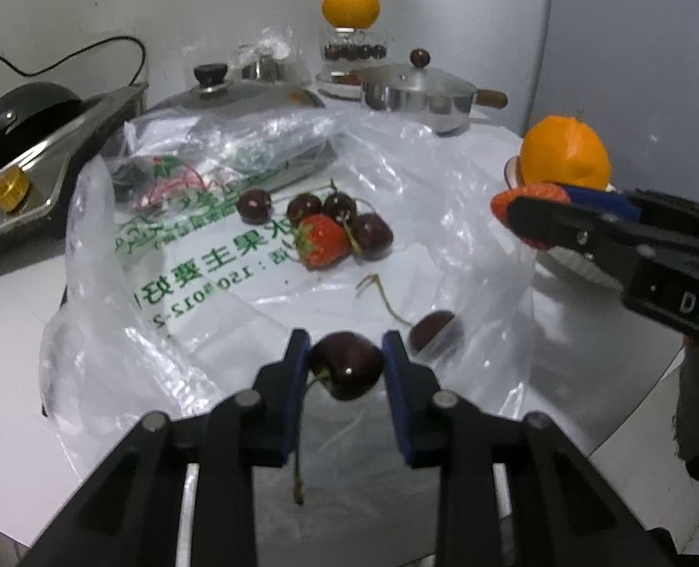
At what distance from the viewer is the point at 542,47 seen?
56.7cm

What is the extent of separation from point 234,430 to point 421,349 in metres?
0.110

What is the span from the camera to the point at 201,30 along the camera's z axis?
403 mm

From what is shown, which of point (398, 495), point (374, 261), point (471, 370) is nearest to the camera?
point (398, 495)

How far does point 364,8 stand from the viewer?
348 mm

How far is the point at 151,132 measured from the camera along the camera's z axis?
200mm

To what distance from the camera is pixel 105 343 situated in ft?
0.390

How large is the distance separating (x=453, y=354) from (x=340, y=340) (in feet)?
0.242

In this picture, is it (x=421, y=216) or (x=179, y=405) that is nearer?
(x=179, y=405)

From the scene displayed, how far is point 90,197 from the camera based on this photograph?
13.3cm

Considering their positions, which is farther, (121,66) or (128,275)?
(121,66)

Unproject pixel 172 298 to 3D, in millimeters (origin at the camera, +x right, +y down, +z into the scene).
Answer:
(-117, 12, 185)

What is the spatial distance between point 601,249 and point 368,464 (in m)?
0.128

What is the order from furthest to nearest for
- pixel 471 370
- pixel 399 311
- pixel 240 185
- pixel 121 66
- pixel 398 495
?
pixel 121 66
pixel 240 185
pixel 399 311
pixel 471 370
pixel 398 495

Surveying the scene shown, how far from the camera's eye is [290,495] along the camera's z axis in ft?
0.363

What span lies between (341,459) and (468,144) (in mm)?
390

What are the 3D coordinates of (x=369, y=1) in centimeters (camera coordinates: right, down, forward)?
(3.4, -43.6, 34.1)

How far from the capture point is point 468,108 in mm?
353

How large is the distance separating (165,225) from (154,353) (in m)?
0.134

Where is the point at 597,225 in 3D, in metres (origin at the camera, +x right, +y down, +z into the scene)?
(0.090, -0.019, 0.086)

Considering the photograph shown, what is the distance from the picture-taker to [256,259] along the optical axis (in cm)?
21.1

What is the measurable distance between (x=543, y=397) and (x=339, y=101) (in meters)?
0.506

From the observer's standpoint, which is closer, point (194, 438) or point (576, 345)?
point (194, 438)
